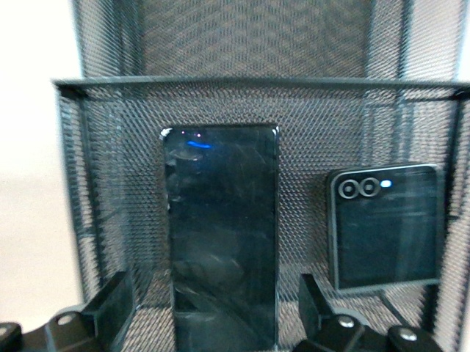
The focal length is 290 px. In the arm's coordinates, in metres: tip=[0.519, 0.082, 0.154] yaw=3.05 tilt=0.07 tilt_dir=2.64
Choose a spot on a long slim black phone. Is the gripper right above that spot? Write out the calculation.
Long slim black phone: at (220, 228)
Where the gripper would land: (218, 265)
Offset right in the image ≈ 0.003 m
Offset up in the image ≈ 0.025 m
Image right, in the arm's axes = (cos(yaw), sin(yaw)) = (cos(3.05), sin(3.05)) = (-0.996, 0.091)
Image up, in the arm's axes = (-sin(yaw), cos(yaw)) = (-0.091, -0.996)
Move = offset right * image right + offset up * image up = 0.003 * (-0.996, 0.091) + 0.025 * (-0.091, -0.996) = (-0.005, -0.025) m
New position = tip + move = (0.519, 0.082) + (-0.005, -0.025) = (0.514, 0.057) m
Length of the move = sqrt((-0.005)^2 + (-0.025)^2) = 0.025 m
Lined up (within 0.02 m)? 0.025 >= 0.02, so no
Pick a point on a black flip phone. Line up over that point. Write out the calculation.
Black flip phone: at (385, 228)
Where the gripper would land: (218, 265)
Offset right in the image ≈ 0.108 m
Offset up in the image ≈ 0.022 m
Image right, in the arm's axes = (cos(yaw), sin(yaw)) = (cos(3.05), sin(3.05)) = (-0.996, 0.091)
Image up, in the arm's axes = (-sin(yaw), cos(yaw)) = (-0.091, -0.996)
Move = offset right * image right + offset up * image up = 0.108 * (-0.996, 0.091) + 0.022 * (-0.091, -0.996) = (-0.110, -0.012) m
New position = tip + move = (0.519, 0.082) + (-0.110, -0.012) = (0.409, 0.070) m
Length of the move = sqrt((-0.110)^2 + (-0.012)^2) = 0.111 m
Lined up before the move (within 0.02 m)? 0.111 >= 0.02, so no
